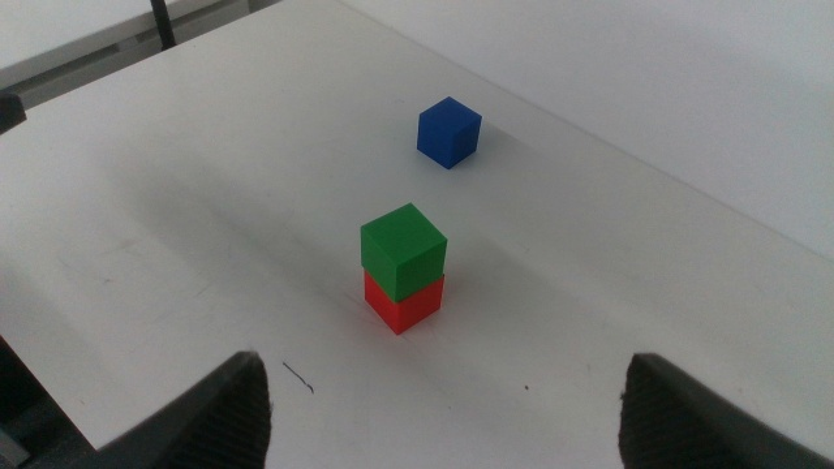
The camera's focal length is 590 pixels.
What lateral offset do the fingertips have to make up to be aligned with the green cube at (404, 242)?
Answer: Left by 16 millimeters
